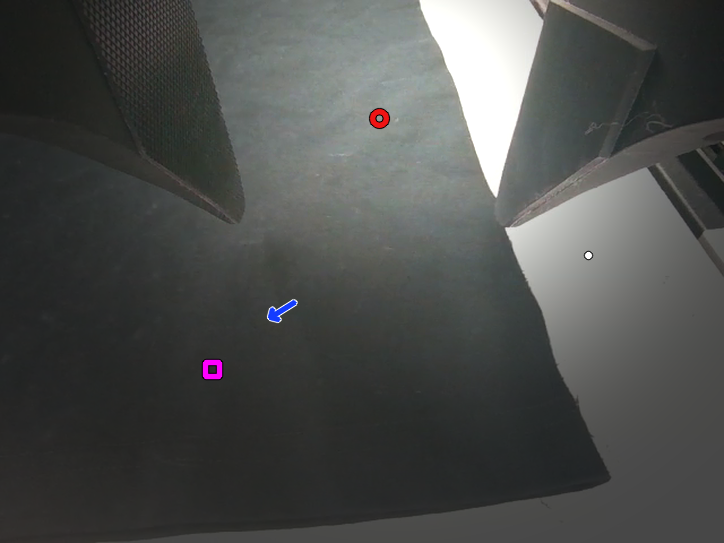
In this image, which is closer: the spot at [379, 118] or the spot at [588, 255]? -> The spot at [588, 255]
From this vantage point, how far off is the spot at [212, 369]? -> 5.3 inches
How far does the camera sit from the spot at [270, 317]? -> 5.7 inches
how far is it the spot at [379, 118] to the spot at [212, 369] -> 5.2 inches
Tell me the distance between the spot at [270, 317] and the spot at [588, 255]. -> 4.3 inches
